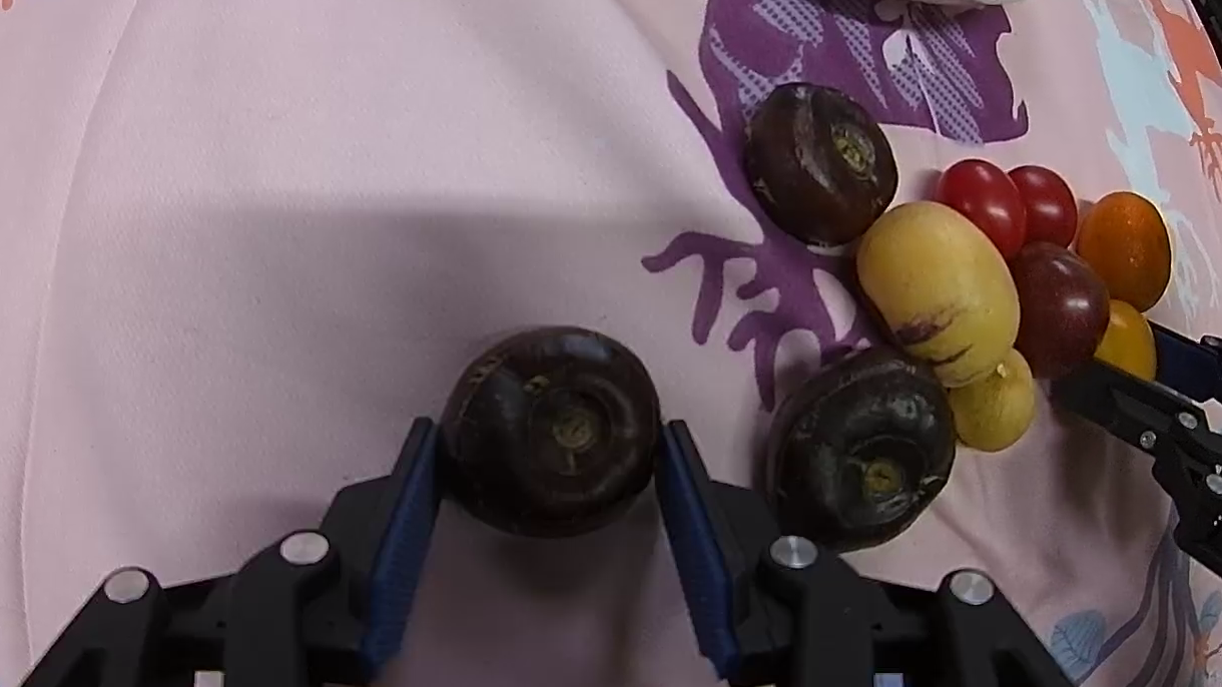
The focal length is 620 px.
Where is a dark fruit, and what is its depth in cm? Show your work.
Position in the image: (549, 426)
Edges: (442, 431), (659, 431)
Span in pixels = 659 - 442 = 217 px
True span ~ 4.0 cm
Depth = focal length * true span / span in pixels = 620 * 4.0 / 217 = 11.4 cm
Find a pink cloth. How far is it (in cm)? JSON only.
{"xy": [209, 104], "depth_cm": 13.3}
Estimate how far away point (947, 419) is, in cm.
11.0
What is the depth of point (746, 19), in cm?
16.3
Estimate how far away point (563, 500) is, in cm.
10.4
